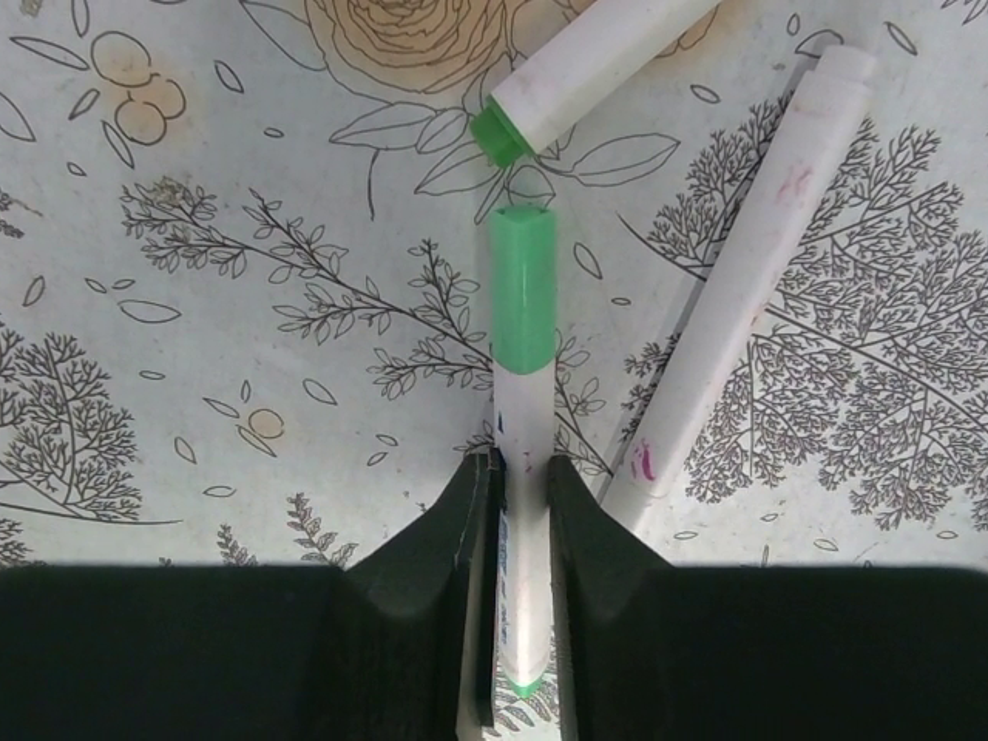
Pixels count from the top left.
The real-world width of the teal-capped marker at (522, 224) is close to 1.1 centimeters.
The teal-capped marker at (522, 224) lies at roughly 12.0 centimeters from the camera.
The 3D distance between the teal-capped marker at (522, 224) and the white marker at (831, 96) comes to 5.8 centimeters.
